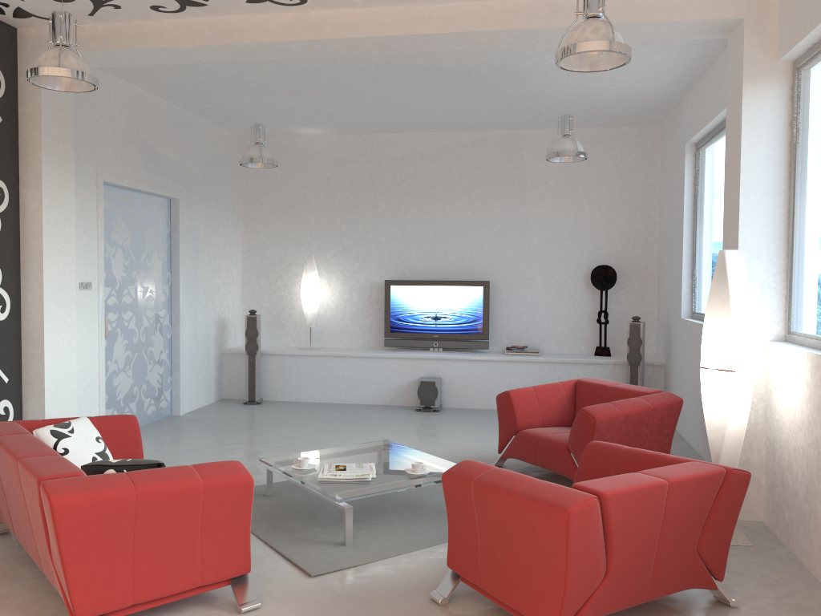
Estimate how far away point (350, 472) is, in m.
4.69
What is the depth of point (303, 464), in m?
4.80
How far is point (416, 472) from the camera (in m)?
4.70
